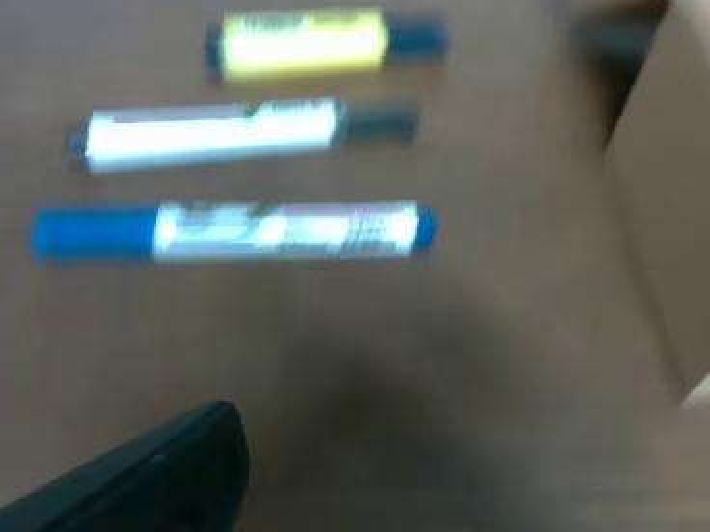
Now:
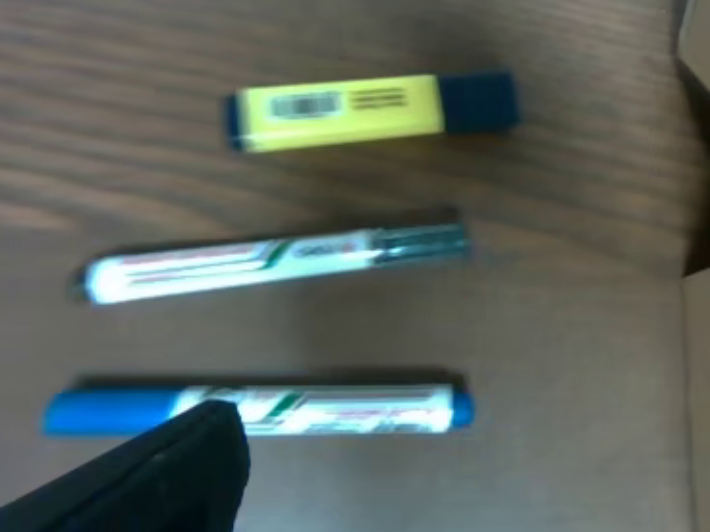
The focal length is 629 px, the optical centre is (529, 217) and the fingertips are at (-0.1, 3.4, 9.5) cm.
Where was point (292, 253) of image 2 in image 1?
[268, 107]
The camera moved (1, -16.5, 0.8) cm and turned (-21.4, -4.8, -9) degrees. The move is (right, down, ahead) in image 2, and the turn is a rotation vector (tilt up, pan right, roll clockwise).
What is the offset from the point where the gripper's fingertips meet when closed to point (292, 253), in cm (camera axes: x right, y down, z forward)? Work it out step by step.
In image 1: (268, 107)
Lens distortion: small
With the camera's turn undone = (268, 107) rotated by (21.4, 4.8, 9) degrees = (334, -200)
Shift in y = -200 - 253 = -453 px
Pixels from centre = -200 - 217 = -417 px
Depth = (focal length * move down - pixels from centre * move ahead) / shift = (629 * (-16.5) - (-417) * 0.8) / (-453) = (-10378.5 - (-333.6)) / (-453) = -10044.9 / (-453) = 22.2 cm
Right of the camera = (x - centre x) * depth / focal length = (292 - 529) * 22.2 / 629 = -8.4 cm
Down from the camera = (y - centre y) * depth / focal length = (253 - 217) * 22.2 / 629 = 1.3 cm
From the fingertips = (right, down, depth) - fingertips = (-8.4, 1.3, 22.2) - (-0.1, 3.4, 9.5) = (-8.3, -2.1, 12.7) cm
Is that point where the fingertips would close? no
